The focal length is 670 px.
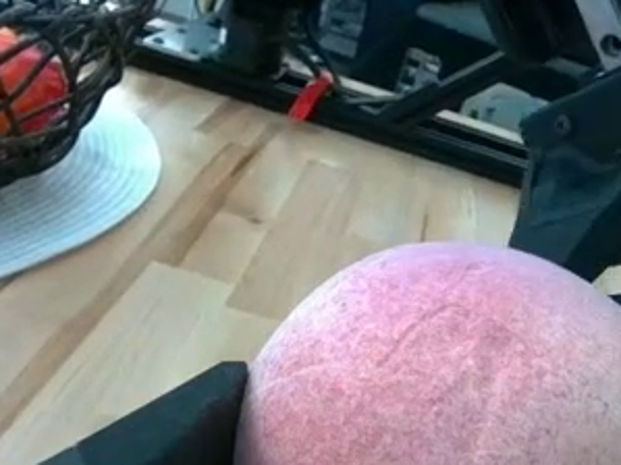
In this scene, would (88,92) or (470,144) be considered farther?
(470,144)

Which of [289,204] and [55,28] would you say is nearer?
[55,28]

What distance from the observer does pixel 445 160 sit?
2.014ft

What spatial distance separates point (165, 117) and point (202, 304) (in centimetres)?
23.7

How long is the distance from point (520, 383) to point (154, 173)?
402 mm

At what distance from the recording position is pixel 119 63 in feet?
1.228

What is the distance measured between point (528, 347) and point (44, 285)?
29.2cm

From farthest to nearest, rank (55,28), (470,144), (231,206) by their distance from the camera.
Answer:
(470,144) > (231,206) > (55,28)

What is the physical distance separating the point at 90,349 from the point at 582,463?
10.21 inches

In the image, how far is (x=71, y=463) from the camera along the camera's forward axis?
0.073 meters

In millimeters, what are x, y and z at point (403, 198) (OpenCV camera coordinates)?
(76, -27, 534)

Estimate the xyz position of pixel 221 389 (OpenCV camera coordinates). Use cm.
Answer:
(-1.2, 2.2, 9.6)

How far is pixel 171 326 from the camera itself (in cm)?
32.9

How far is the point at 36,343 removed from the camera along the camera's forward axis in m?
0.298

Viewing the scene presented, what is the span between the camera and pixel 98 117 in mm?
506

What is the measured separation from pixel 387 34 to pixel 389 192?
1.671 feet

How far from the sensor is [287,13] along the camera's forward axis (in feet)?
1.893

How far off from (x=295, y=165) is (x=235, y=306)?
202 millimetres

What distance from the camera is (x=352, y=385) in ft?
0.275

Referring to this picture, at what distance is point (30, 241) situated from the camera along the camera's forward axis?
1.170 ft

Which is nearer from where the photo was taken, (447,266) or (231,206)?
(447,266)

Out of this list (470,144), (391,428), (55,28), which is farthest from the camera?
(470,144)

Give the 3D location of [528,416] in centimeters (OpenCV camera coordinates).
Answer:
(2.7, 2.2, 7.8)
